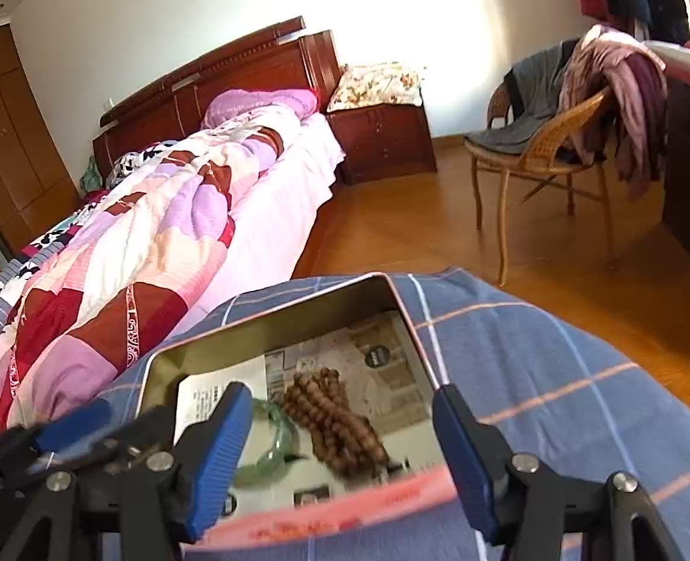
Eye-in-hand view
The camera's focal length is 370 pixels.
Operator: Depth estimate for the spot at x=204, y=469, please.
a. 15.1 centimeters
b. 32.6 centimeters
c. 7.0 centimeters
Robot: c.
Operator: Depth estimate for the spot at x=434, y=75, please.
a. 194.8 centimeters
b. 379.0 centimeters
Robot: a.
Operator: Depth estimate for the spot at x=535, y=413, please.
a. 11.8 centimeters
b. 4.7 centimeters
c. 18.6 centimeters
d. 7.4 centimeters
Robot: c.
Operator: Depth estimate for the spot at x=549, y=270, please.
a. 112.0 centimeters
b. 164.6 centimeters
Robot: a.
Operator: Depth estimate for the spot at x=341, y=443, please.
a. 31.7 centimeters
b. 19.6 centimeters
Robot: b.
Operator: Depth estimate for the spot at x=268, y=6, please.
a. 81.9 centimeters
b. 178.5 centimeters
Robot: b.
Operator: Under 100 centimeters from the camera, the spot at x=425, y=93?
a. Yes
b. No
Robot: b.
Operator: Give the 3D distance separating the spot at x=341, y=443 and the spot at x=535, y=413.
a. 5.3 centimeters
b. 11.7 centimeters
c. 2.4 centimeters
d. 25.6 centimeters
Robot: b.
